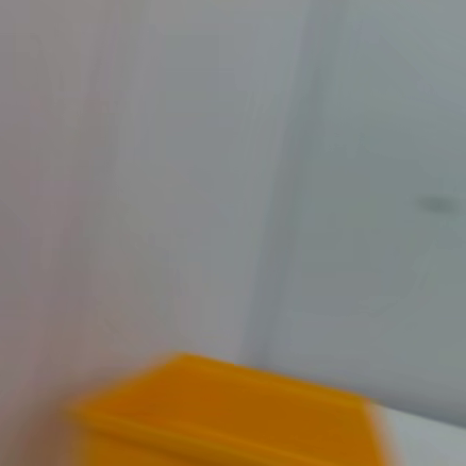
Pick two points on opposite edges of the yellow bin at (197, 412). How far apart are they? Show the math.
Physical size ≈ 22.5 cm
Edges: (75, 410), (369, 410)
Apparent size = 369 - 75 = 294 px
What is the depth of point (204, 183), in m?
0.61
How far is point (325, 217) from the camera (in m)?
0.82
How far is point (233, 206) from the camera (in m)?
0.68
